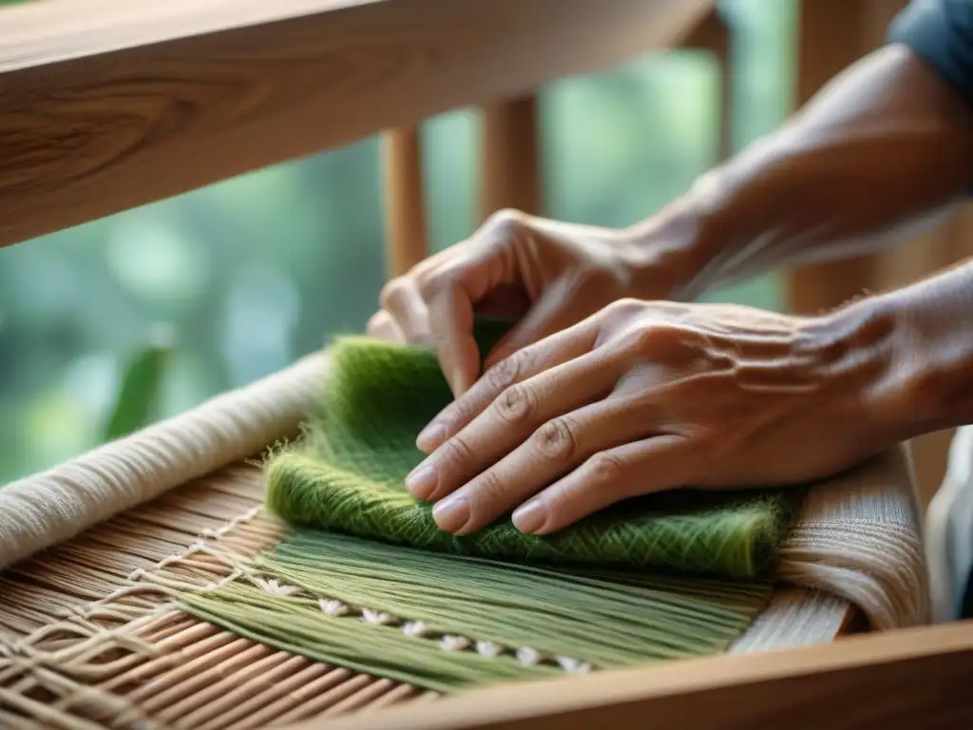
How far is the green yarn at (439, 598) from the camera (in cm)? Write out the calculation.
Edges: (202, 591), (722, 651)
True span ~ 25.2 cm
Span in the image = sqrt((722 - 202)**2 + (651 - 591)**2) = 523 px
Focal length ~ 1070 px
Distance from the camera = focal length * true span / span in the image = 1070 * 25.2 / 523 = 51.6 cm
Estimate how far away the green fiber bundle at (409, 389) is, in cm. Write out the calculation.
Edges: (306, 425), (791, 524)
True span ~ 27.4 cm
Span in the image = sqrt((791 - 306)**2 + (524 - 425)**2) = 495 px
Distance from the camera = focal length * true span / span in the image = 1070 * 27.4 / 495 = 59.2 cm
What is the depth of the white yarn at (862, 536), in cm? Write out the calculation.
Edges: (898, 445), (896, 628)
True span ~ 9.1 cm
Span in the image = sqrt((898 - 896)**2 + (628 - 445)**2) = 183 px
Distance from the camera = focal length * true span / span in the image = 1070 * 9.1 / 183 = 53.2 cm
